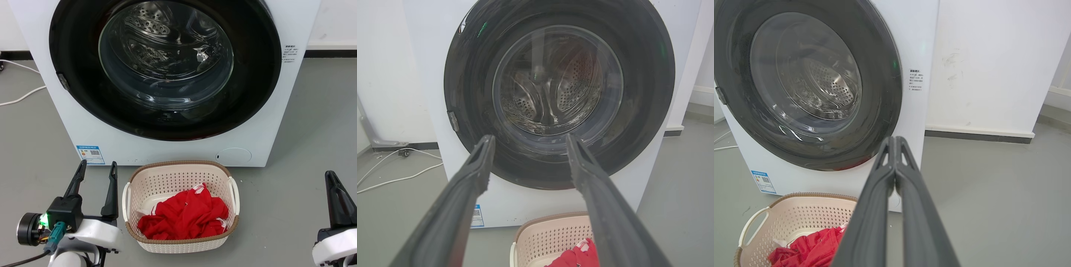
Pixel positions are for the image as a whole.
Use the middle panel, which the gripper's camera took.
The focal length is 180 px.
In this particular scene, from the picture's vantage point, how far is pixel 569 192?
57.1cm

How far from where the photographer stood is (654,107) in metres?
0.40

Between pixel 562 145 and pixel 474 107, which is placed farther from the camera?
pixel 562 145

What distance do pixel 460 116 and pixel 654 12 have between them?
42.8cm

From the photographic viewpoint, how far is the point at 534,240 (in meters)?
0.53

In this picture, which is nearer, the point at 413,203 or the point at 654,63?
the point at 654,63

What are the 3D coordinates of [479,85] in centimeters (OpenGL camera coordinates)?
(-12.1, 10.3, -38.8)

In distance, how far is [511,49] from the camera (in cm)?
37.6

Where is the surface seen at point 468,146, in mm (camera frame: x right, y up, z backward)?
(-160, -32, -433)

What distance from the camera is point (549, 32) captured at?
365mm

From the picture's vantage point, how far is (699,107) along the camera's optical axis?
148.5 centimetres

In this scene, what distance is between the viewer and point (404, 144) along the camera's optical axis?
3.550 feet

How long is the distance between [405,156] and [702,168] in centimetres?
164.8

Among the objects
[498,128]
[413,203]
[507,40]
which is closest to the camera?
[507,40]

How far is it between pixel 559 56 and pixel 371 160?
1.25m

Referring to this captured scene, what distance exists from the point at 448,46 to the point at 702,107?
76.78 inches

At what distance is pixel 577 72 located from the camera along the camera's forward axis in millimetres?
444
